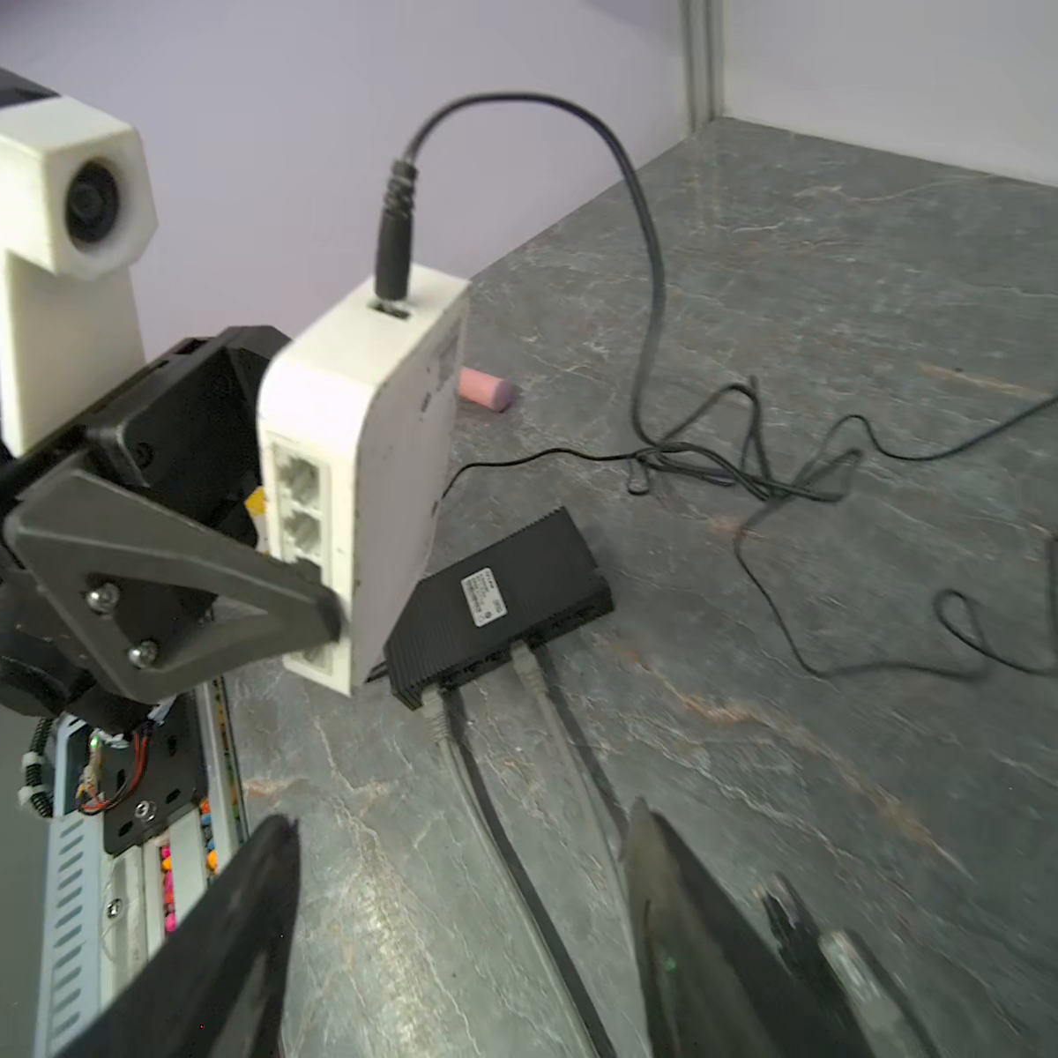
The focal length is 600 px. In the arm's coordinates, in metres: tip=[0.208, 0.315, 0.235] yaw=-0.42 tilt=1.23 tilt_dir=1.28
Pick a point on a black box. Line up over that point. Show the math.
Black box: at (507, 596)
Where the gripper would land: (639, 991)
Gap right in the image ≈ -0.039 m
Gap up in the image ≈ 0.181 m
Image right, in the arm's axes = (cos(yaw), sin(yaw)) = (cos(-0.42), sin(-0.42)) = (0.913, -0.408)
Image up, in the arm's axes = (-sin(yaw), cos(yaw)) = (0.408, 0.913)
Move = gap right × image right + gap up × image up = -0.039 × (0.913, -0.408) + 0.181 × (0.408, 0.913) = (0.038, 0.181) m
Target = tip + move = (0.208, 0.315) + (0.038, 0.181) = (0.246, 0.496) m
Length of the move = √(0.038² + 0.181²) = 0.185 m
Lined up before the move (within 0.02 m)? 0.185 ≥ 0.02, so no
